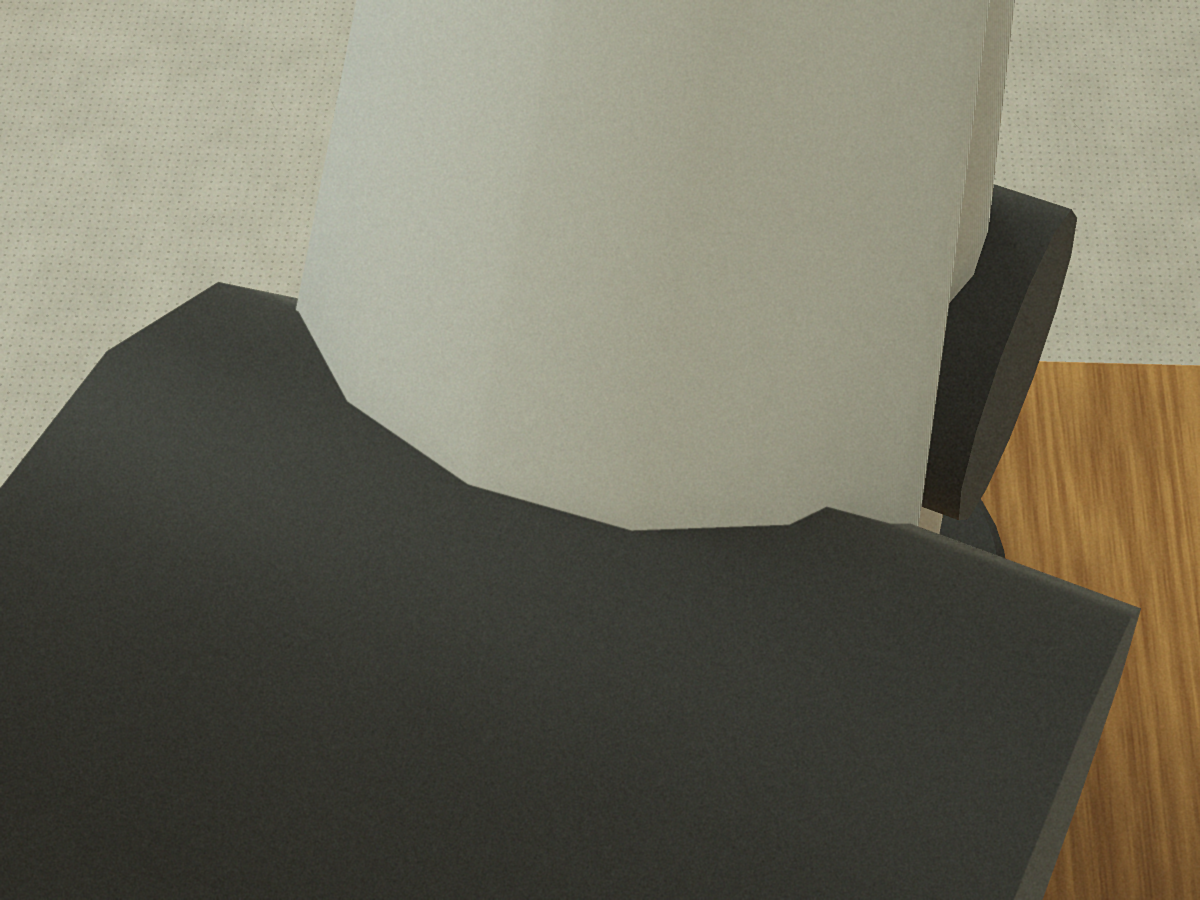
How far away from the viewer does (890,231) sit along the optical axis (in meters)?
0.265

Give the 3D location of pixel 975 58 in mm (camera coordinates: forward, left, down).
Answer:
(289, -48, -50)

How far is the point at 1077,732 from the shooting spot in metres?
0.226

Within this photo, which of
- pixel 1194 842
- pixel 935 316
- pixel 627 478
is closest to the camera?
pixel 627 478

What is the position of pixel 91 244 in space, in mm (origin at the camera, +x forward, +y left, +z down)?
(2091, 465, -188)

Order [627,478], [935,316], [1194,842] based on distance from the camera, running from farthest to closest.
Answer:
[1194,842], [935,316], [627,478]

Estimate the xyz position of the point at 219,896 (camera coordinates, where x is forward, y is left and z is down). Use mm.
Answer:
(231, 38, 45)

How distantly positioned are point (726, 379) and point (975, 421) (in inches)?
17.55

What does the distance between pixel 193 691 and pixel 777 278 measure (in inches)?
3.07

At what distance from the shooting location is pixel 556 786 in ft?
0.739

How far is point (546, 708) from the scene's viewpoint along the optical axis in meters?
0.228

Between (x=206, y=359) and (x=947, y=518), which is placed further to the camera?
(x=947, y=518)

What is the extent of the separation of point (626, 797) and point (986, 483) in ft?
1.806

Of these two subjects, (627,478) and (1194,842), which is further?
(1194,842)

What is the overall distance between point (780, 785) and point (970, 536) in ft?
2.151

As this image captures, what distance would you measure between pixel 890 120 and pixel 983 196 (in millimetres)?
396

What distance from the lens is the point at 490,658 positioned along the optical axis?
232 mm

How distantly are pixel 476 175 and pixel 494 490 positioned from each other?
0.121 feet

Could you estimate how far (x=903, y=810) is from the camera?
22.1 centimetres

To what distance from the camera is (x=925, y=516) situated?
2.598 feet

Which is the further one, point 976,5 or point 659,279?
point 976,5

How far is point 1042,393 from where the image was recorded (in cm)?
95.1

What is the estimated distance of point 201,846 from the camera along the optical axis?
231 millimetres
